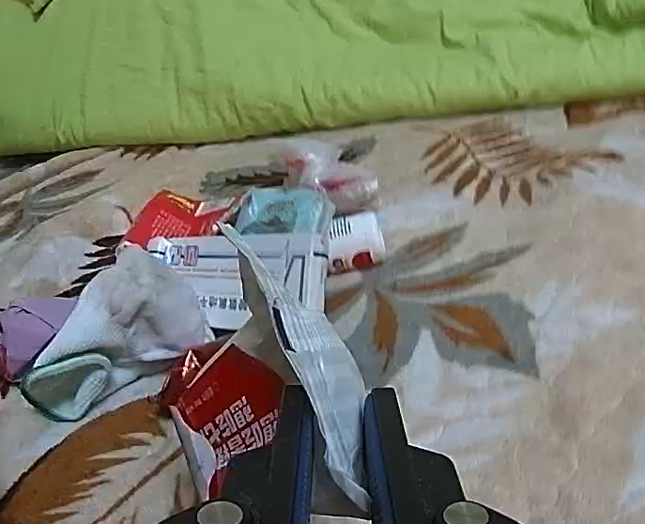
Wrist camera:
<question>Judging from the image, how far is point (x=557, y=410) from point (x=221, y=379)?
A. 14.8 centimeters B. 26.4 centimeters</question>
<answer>A</answer>
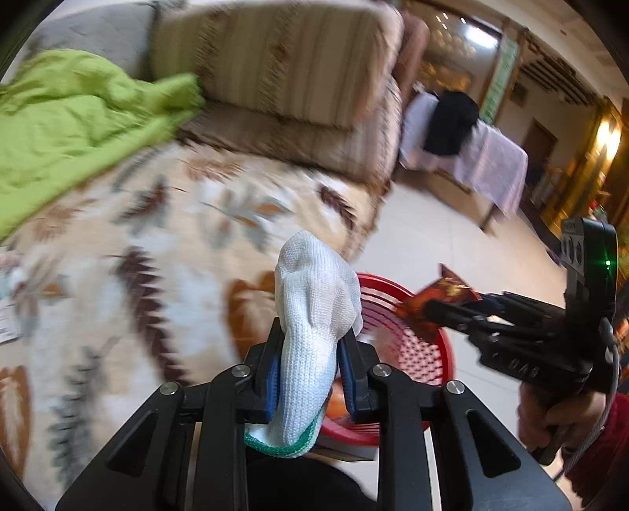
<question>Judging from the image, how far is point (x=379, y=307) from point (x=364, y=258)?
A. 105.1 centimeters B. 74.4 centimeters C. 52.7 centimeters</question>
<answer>B</answer>
